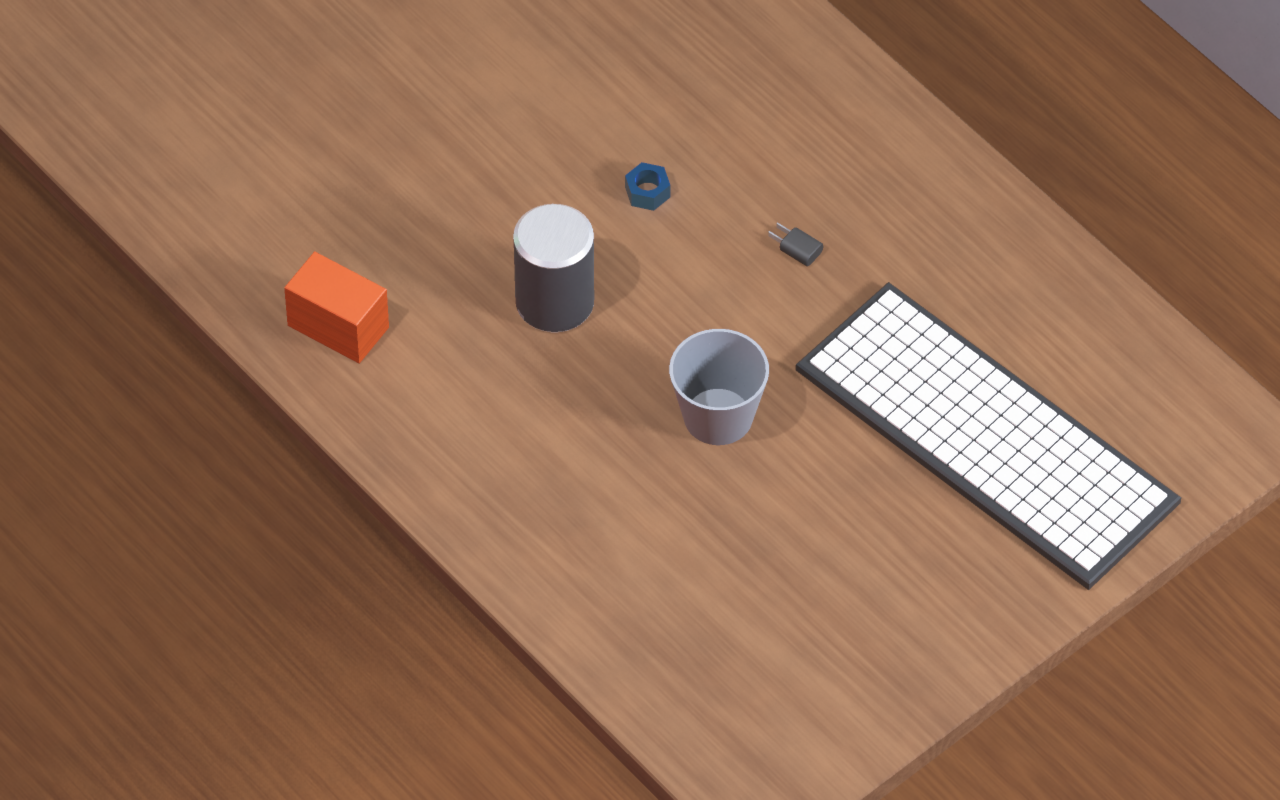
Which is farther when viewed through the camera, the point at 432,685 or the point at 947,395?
the point at 432,685

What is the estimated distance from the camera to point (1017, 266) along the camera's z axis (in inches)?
208.89

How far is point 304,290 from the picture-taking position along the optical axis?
521.2cm

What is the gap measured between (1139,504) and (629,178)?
595 millimetres

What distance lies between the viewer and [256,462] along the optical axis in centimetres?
615.6

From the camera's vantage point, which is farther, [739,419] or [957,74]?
[957,74]

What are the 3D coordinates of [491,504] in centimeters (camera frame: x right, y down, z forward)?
(-13.6, 9.6, 515.1)

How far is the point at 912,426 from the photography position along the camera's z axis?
5.18 metres

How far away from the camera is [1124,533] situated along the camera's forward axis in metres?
5.11

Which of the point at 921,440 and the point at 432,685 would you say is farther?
the point at 432,685

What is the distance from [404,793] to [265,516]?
385 mm

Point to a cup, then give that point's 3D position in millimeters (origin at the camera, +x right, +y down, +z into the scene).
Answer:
(718, 384), at (73, -14, 5216)

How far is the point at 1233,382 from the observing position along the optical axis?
5.23 meters

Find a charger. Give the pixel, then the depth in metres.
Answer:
(798, 245), 5.300 metres

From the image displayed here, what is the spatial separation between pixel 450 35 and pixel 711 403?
19.90 inches

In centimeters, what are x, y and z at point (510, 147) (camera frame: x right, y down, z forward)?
(-12.4, -24.2, 538.7)

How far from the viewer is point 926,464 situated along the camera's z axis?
5.17m

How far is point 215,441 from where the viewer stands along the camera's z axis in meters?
6.17

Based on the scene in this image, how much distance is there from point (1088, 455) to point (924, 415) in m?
0.16
